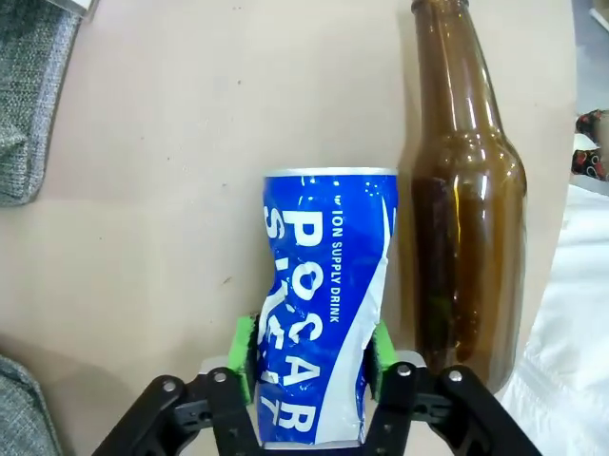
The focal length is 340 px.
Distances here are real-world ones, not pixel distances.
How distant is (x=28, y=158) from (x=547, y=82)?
29.8 centimetres

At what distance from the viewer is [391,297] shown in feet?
0.56

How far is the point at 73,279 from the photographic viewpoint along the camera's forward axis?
0.466ft

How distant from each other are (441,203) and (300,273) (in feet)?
0.21

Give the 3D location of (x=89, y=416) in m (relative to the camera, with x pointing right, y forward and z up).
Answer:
(-0.129, 0.156, -0.109)

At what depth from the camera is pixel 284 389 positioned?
0.11 meters

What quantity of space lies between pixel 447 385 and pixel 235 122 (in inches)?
5.18

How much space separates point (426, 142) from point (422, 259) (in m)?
0.05

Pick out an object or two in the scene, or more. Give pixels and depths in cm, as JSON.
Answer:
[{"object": "blue can", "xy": [323, 285], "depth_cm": 10.7}]

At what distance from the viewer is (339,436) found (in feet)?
0.36

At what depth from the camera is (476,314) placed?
129 millimetres

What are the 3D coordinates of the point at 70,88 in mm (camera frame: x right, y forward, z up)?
(-111, 125, 70)

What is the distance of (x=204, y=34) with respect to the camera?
133mm

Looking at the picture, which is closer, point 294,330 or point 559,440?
point 294,330

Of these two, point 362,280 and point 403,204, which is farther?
point 403,204

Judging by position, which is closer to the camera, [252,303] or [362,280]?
[362,280]

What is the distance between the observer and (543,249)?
188 millimetres

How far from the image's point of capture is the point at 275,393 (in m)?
0.11
